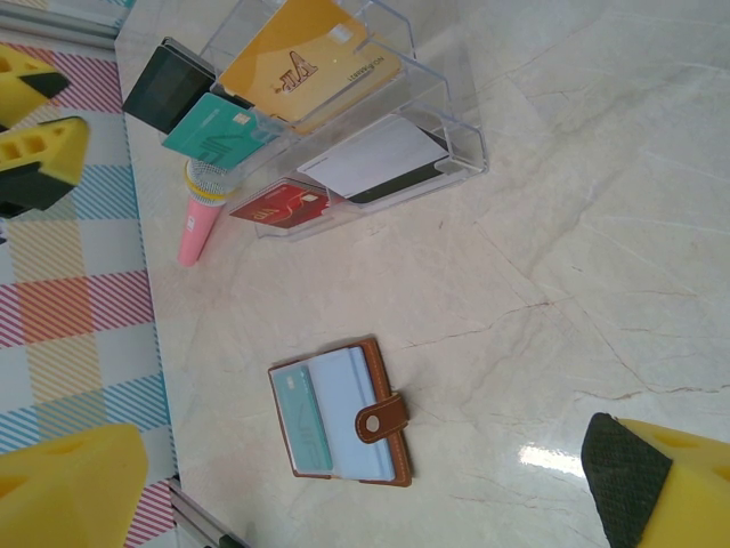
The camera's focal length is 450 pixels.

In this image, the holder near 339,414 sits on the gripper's left.
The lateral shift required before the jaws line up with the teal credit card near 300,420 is 0.05 metres left.
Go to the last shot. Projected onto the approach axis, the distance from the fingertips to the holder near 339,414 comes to 0.19 metres.
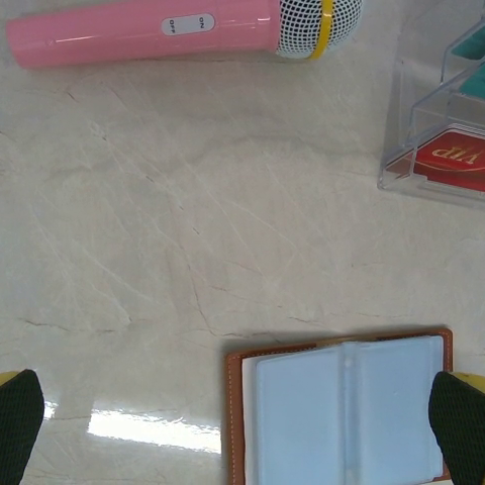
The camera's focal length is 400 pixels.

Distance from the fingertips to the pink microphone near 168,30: 0.17 metres.
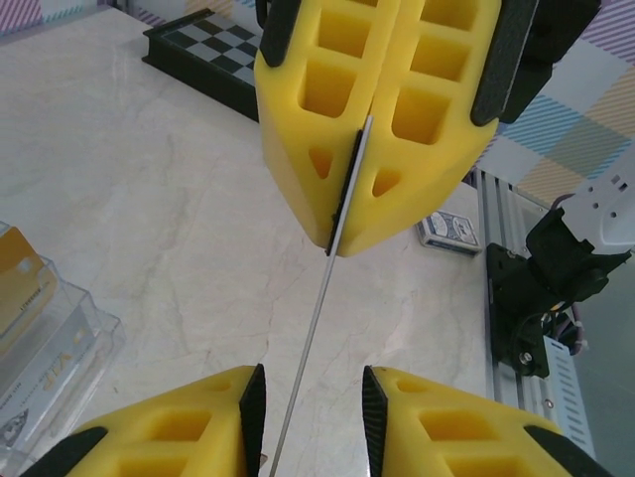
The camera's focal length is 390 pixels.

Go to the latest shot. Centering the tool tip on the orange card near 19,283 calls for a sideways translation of 0.19 metres left.
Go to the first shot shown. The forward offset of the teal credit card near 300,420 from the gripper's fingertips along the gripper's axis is 0.22 metres.
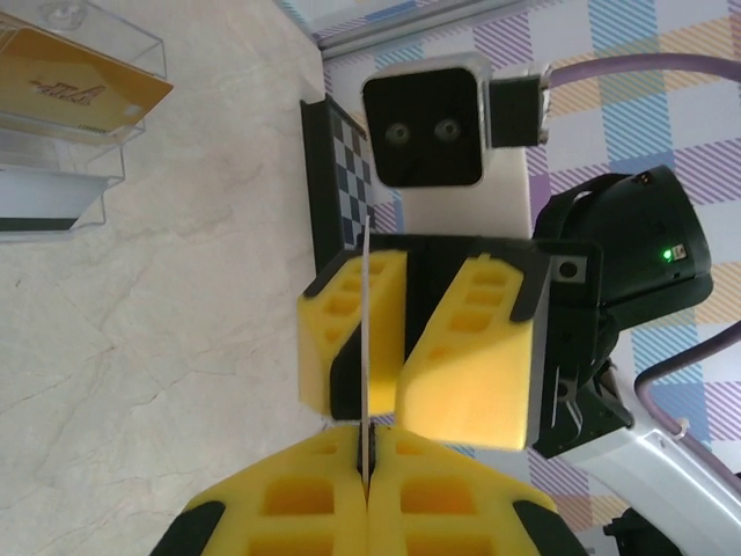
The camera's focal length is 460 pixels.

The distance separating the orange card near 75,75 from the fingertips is 0.22 metres.
